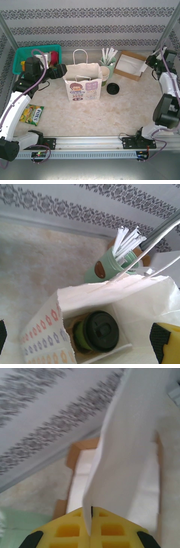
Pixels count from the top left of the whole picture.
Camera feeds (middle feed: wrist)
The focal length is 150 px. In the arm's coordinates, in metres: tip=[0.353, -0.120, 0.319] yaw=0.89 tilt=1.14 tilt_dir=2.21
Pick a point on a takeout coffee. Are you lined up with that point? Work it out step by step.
Takeout coffee: pixel (98, 331)
Where the gripper would land if lowered straight down: (10, 363)
Offset right in the picture ≈ 0.141 m
Offset up in the picture ≈ 0.056 m
Picture right, in the arm's axes = (cos(yaw), sin(yaw)) = (cos(0.89), sin(0.89)) = (0.629, 0.777)
Picture up, in the arm's axes = (-sin(yaw), cos(yaw)) = (-0.777, 0.629)
Move = offset right × picture right + offset up × picture up = 0.141 × (0.629, 0.777) + 0.056 × (-0.777, 0.629) = (0.045, 0.145) m
Target = tip + move = (0.353, -0.120) + (0.045, 0.145) = (0.398, 0.025) m
Length of the move = √(0.045² + 0.145²) = 0.152 m
Lined up (within 0.02 m)? 0.152 ≥ 0.02, so no
